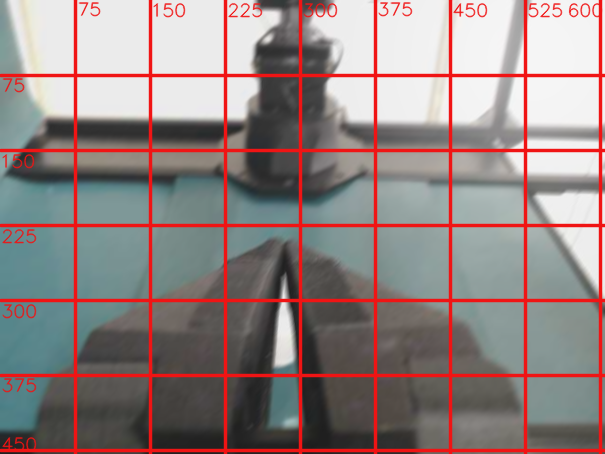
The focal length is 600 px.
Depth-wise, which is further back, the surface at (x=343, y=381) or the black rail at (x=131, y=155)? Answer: The black rail at (x=131, y=155), I'd say.
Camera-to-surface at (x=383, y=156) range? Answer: The depth is 33.2 inches.
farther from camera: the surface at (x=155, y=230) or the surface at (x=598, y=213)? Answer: Farther: the surface at (x=598, y=213)
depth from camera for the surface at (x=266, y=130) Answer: Depth: 28.6 inches.
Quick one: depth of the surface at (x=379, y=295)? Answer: I'd say 4.4 inches.
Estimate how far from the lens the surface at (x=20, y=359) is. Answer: 19.5 inches.
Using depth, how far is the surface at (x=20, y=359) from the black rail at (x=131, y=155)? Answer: Roughly 15.4 inches.
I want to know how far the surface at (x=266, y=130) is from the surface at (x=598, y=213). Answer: Straight line: 17.7 inches.
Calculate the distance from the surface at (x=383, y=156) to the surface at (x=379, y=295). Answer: Around 29.4 inches.
